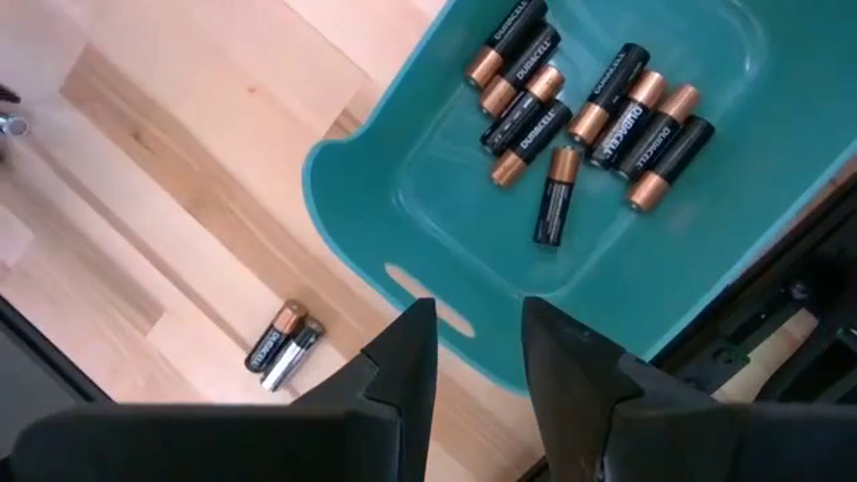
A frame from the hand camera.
<question>Name the side of the black-and-silver battery near (284, 367) where the coppery battery near (533, 98) isn't, right or left.</question>
<answer>left</answer>
<question>If pixels are streamed from the bottom row upward, does the black-and-silver battery near (284, 367) arrive after the coppery battery near (533, 98)?</question>
<answer>no</answer>
<question>Which side edge, right or left, could the black-and-silver battery near (284, 367) reach with the shorter sideways trip?</question>
<answer>left</answer>
